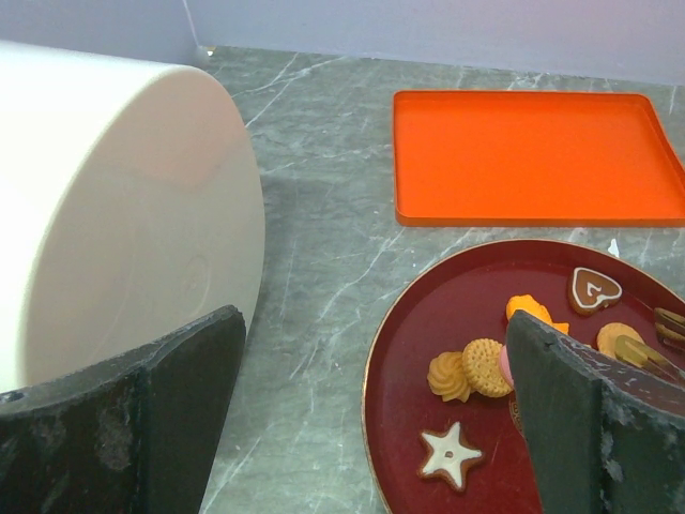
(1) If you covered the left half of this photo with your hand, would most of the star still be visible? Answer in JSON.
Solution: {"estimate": "yes"}
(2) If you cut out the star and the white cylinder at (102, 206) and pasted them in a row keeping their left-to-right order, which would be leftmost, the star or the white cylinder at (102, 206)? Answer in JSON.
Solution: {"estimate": "the white cylinder"}
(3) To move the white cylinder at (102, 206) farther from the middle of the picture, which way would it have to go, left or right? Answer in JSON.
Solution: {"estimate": "left"}
